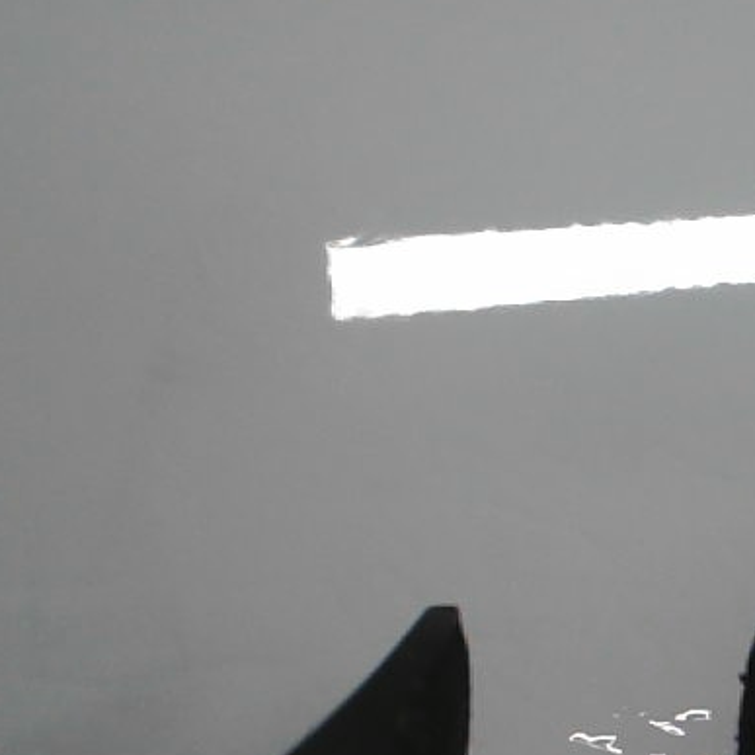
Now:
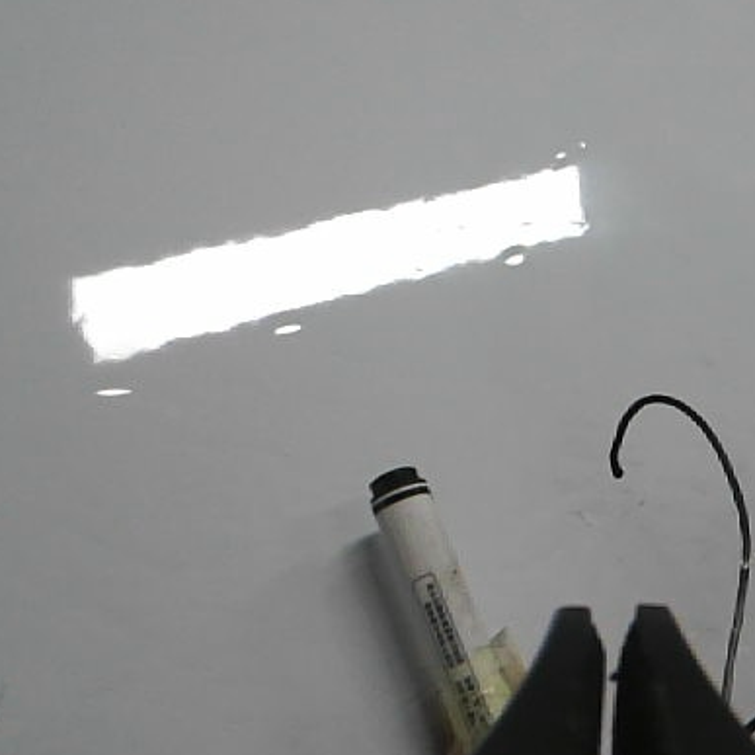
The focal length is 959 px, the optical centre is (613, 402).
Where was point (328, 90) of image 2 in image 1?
[692, 171]
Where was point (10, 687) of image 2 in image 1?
hidden
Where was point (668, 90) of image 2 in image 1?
out of view
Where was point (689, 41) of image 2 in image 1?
out of view
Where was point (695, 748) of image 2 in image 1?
on the gripper
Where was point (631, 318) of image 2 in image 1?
out of view
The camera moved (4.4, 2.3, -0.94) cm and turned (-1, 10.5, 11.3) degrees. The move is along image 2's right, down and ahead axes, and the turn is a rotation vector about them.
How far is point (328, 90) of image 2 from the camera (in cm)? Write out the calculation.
Match in image 1: (692, 171)
Lens distortion: small
With the camera's turn undone = (692, 171) rotated by (1, -10.5, -11.3) degrees = (468, 158)
Shift in x = 468 - 328 = 140 px
Pixels from centre = 468 - 613 = -145 px
Depth = (focal length * move right - pixels from centre * move ahead) / shift = (959 * 4.4 - (-145) * (-0.94)) / 140 = (4219.6 - 136.3) / 140 = 4083.3 / 140 = 29.2 cm
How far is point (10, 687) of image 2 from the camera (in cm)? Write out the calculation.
Match in image 1: hidden, so can't triangulate
Depth by eye: about 21.3 cm
